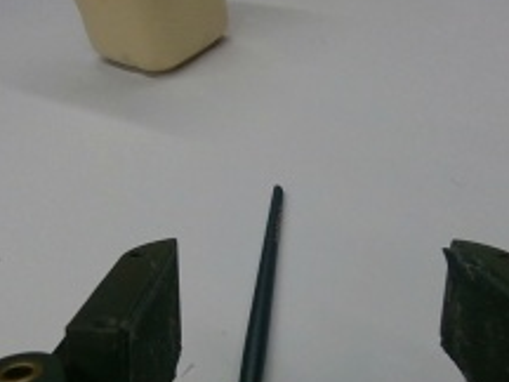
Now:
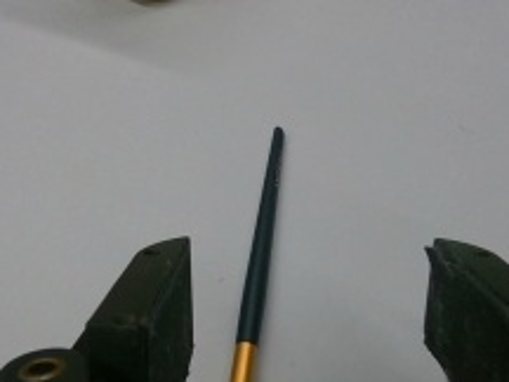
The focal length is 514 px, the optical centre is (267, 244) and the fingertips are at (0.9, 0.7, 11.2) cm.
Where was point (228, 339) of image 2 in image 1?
out of view
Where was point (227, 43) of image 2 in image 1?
[229, 109]
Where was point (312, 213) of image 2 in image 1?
[311, 266]
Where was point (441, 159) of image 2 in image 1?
[437, 210]
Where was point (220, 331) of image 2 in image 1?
out of view
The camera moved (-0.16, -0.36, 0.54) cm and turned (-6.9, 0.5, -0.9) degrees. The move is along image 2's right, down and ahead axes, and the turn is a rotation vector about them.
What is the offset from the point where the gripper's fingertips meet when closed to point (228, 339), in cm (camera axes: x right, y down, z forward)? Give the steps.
In image 1: out of view, so can't triangulate
Depth by eye ≈ 17.2 cm
Right of the camera = (x − centre x) × depth / focal length = (228 − 267) × 17.2 / 514 = -1.3 cm
Down from the camera = (y − centre y) × depth / focal length = (339 − 244) × 17.2 / 514 = 3.2 cm
From the fingertips = (right, down, depth) − fingertips = (-1.3, 3.2, 17.2) − (0.9, 0.7, 11.2) = (-2.2, 2.5, 6.0) cm
Would closing now pinch that exact spot? no
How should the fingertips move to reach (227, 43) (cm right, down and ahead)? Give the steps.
In image 1: (229, 109)
Lens distortion: small
Corrected for the turn = (229, 109) rotated by (6.9, -0.5, 0.9) degrees = (226, 40)
Disparity in y = 40 − 43 = -3 px, too small to triangulate
Depth by eye ≈ 28.5 cm
Right of the camera = (x − centre x) × depth / focal length = (227 − 267) × 28.5 / 514 = -2.2 cm
Down from the camera = (y − centre y) × depth / focal length = (43 − 244) × 28.5 / 514 = -11.1 cm
From the fingertips = (right, down, depth) − fingertips = (-2.2, -11.1, 28.5) − (0.9, 0.7, 11.2) = (-3.1, -11.8, 17.3) cm
Would closing now pinch that exact spot? no
